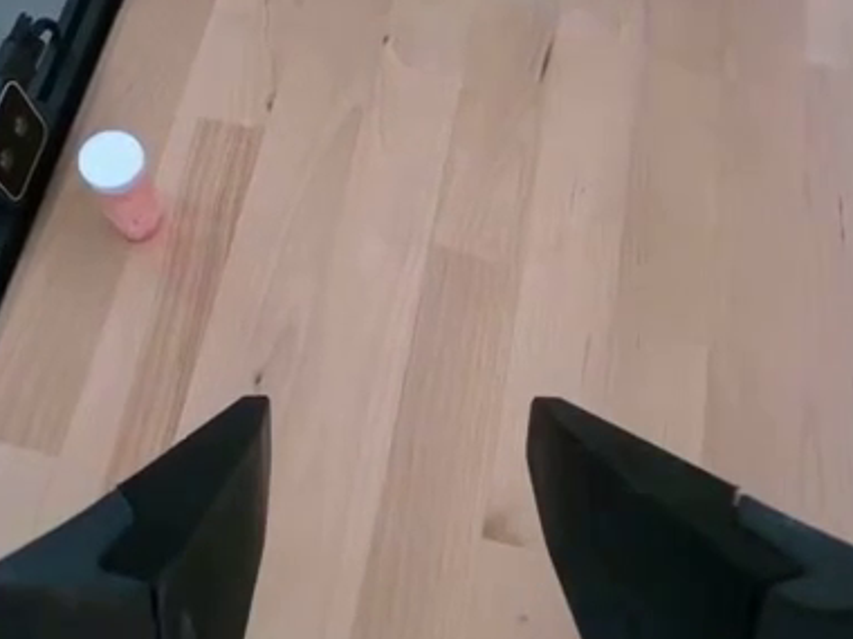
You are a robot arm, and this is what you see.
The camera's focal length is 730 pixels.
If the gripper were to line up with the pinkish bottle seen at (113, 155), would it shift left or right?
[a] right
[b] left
b
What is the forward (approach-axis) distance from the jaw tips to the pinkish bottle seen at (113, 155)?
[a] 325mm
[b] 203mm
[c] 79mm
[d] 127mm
b
